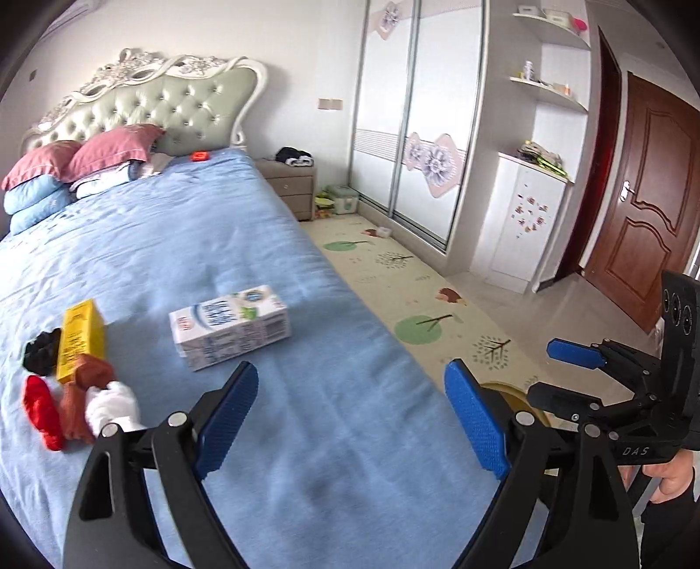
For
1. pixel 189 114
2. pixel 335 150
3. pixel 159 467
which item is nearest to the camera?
pixel 159 467

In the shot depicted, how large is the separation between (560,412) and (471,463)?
84 mm

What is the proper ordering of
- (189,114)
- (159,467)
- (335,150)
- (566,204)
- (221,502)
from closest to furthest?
(159,467)
(221,502)
(566,204)
(189,114)
(335,150)

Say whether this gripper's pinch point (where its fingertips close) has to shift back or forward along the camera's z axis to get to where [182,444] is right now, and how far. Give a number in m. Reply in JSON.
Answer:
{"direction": "back", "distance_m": 0.072}

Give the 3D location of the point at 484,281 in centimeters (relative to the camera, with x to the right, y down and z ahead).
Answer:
(78.1, -6.8, 144.2)

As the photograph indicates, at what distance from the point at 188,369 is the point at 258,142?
1.953m

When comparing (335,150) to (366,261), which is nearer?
(366,261)

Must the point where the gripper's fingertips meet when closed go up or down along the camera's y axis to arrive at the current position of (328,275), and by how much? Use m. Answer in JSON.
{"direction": "up", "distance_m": 0.061}

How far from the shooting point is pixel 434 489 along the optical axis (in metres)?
0.148

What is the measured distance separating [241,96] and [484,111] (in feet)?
4.847

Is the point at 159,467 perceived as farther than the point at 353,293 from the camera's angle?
No

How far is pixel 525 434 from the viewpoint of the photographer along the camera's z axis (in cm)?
6.1

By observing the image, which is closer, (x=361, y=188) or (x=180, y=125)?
(x=180, y=125)

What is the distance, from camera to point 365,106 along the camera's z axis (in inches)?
66.51

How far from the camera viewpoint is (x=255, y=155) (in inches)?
67.83

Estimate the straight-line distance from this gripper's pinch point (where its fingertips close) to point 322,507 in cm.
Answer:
10.7

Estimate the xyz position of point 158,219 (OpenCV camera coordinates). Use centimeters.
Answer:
(-46.6, -17.8, 51.0)

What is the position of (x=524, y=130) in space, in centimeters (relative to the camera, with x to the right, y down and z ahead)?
(97.5, -91.8, 107.8)

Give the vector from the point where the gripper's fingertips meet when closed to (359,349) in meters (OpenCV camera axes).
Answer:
(0.008, 0.022, 0.137)

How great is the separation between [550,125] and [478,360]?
4.503 feet

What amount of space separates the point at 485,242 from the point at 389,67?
53.01 inches

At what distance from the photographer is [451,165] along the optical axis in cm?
122.7

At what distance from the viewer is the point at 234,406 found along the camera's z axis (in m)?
0.086

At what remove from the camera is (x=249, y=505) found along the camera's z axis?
0.127m

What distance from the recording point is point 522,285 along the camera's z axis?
1344 mm

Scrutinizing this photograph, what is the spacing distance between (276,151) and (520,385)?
2093 millimetres

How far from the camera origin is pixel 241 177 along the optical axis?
84.2 cm
